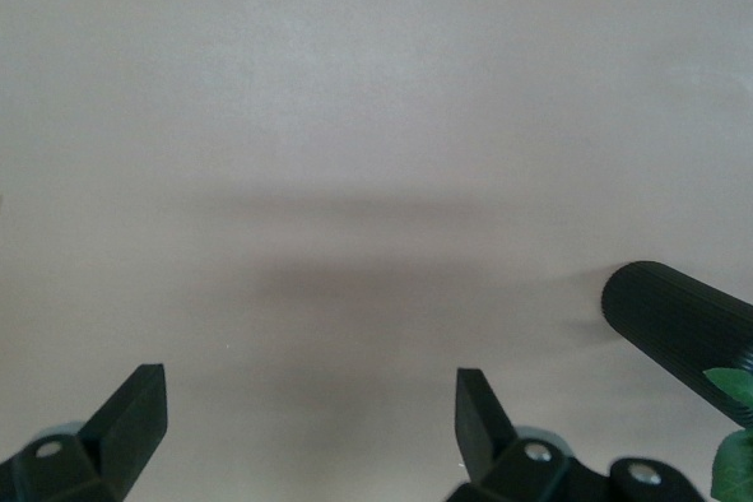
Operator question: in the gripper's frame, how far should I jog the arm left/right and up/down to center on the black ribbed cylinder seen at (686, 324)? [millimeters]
Right by 327 millimeters, then down by 90 millimeters.
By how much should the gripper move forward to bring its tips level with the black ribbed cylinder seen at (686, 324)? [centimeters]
27.8 centimeters.
